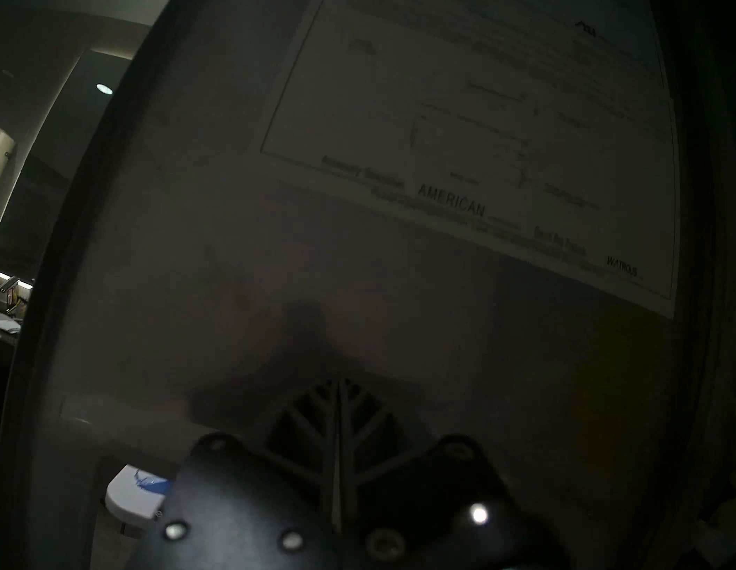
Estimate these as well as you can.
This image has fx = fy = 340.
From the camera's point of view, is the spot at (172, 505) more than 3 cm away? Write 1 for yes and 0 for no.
1
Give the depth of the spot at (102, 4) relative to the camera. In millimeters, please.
1379
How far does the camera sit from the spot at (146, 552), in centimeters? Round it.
4
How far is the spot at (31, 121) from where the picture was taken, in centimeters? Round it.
154
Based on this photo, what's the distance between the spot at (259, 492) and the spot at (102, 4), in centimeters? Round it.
254
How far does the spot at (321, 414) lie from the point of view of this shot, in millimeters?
96
